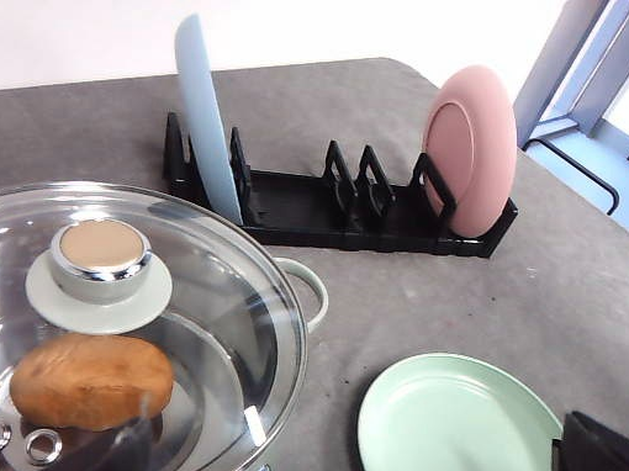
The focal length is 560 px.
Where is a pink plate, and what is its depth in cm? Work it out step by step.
Pixel: (470, 128)
Opposite edges: (469, 67), (469, 237)
Apparent span = 237 - 67 = 170 px
True span ≈ 19.4 cm
Depth = focal length × true span / apparent span = 560 × 19.4 / 170 = 63.9 cm
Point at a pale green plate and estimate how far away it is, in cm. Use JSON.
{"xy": [454, 437], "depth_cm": 51.8}
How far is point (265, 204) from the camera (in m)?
0.67
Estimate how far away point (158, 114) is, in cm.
73.4
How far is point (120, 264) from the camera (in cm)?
28.2
